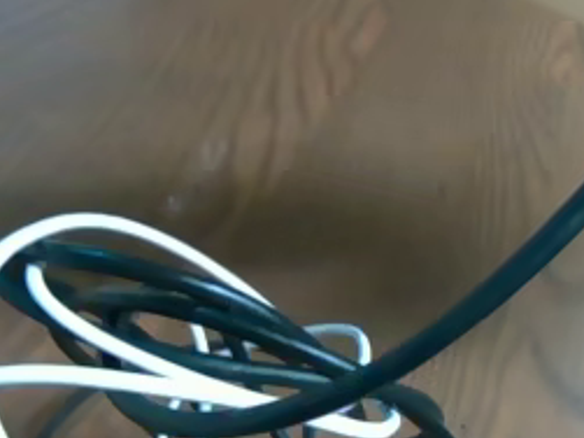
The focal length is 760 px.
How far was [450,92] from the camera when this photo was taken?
65.1 cm

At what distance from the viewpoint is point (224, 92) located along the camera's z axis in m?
0.572

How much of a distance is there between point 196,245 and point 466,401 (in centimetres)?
17.4

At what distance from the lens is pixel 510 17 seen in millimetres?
813

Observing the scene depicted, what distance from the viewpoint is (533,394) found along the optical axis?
0.398 metres

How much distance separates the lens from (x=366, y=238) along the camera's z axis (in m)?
0.475

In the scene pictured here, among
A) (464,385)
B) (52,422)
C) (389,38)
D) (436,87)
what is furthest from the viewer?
(389,38)

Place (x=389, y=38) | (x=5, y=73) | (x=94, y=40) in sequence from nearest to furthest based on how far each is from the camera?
(x=5, y=73) → (x=94, y=40) → (x=389, y=38)

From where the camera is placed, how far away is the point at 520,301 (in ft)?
1.497

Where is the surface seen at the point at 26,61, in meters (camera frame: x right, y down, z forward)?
(-0.169, -0.101, 0.550)

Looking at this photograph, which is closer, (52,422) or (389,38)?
(52,422)

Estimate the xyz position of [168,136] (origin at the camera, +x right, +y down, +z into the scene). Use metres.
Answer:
(-0.075, -0.052, 0.518)

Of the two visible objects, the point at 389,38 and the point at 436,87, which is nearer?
the point at 436,87

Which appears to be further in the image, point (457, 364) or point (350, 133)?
point (350, 133)

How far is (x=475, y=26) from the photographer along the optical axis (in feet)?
2.520

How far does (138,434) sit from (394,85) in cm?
38.9

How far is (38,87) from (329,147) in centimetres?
18.8

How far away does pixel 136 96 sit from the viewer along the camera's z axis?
0.543m

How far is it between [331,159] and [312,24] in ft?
0.654

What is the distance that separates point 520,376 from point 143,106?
304 millimetres

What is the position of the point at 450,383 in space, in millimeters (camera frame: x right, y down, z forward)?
(85, 88, 395)

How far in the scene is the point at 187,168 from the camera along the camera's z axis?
0.494 metres

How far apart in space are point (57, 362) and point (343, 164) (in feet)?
0.793
